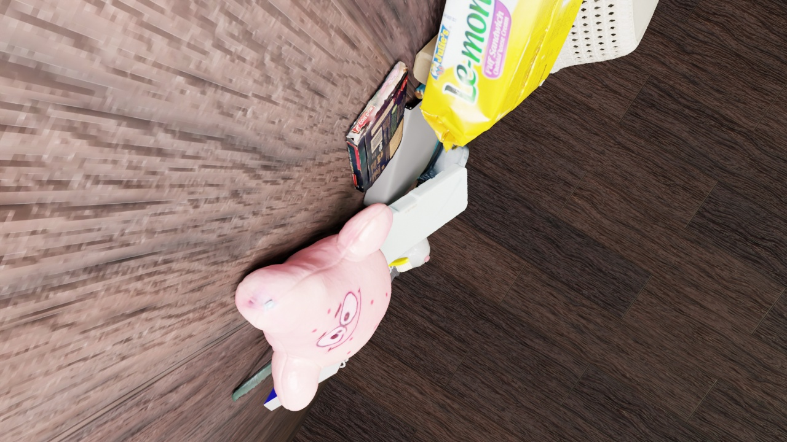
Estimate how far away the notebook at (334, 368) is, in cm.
73.6
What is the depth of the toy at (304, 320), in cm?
48.0
